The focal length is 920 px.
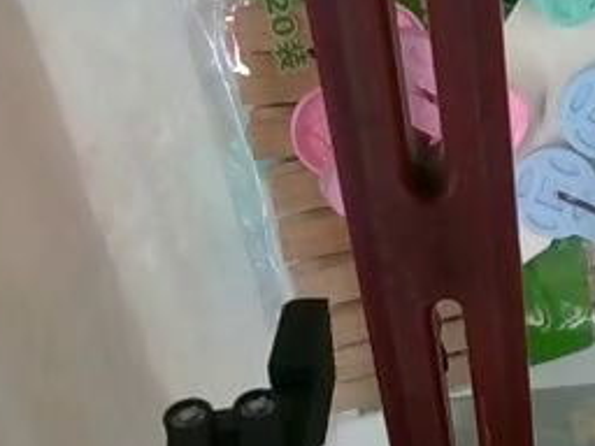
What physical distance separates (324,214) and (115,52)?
0.261 ft

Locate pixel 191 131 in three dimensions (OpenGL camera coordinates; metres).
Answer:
(-0.031, 0.028, -0.284)

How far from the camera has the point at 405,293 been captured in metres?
0.11

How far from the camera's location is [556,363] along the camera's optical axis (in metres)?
0.29

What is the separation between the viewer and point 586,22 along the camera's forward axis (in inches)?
8.71

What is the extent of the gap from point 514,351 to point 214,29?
15.8 cm

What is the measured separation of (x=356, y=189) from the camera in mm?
107

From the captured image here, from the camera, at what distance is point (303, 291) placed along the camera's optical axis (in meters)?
0.27

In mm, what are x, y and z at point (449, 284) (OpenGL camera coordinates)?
(19, -8, -110)

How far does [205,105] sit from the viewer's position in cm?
26.9

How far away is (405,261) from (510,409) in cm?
2.6

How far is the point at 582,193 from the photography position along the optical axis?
237mm

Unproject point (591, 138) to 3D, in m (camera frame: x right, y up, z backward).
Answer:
(0.078, 0.023, -0.233)

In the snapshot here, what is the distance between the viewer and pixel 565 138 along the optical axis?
0.781 ft

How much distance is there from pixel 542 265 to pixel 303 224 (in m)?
0.07

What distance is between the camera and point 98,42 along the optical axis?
280mm
